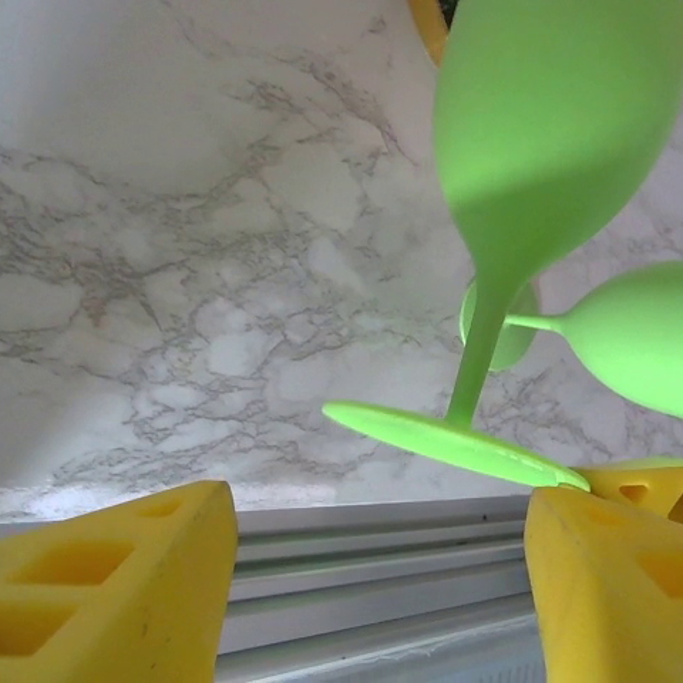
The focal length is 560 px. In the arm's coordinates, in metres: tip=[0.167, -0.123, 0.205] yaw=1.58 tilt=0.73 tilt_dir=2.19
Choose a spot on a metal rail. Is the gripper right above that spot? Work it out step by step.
Metal rail: at (380, 564)
Going straight down, the gripper lands at: (128, 357)
Gap right in the image ≈ 0.143 m
Gap up in the image ≈ -0.144 m
Image right, in the arm's axes = (cos(yaw), sin(yaw)) = (cos(1.58), sin(1.58)) = (-0.009, 1.000)
Image up, in the arm's axes = (-sin(yaw), cos(yaw)) = (-1.000, -0.009)
Move = gap right * image right + gap up * image up = 0.143 * (-0.009, 1.000) + (-0.144) * (-1.000, -0.009) = (0.143, 0.144) m
New position = tip + move = (0.167, -0.123) + (0.143, 0.144) = (0.310, 0.021) m
Distance to move = sqrt(0.143^2 + 0.144^2) = 0.203 m
Lined up (within 0.02 m)? 0.203 >= 0.02, so no
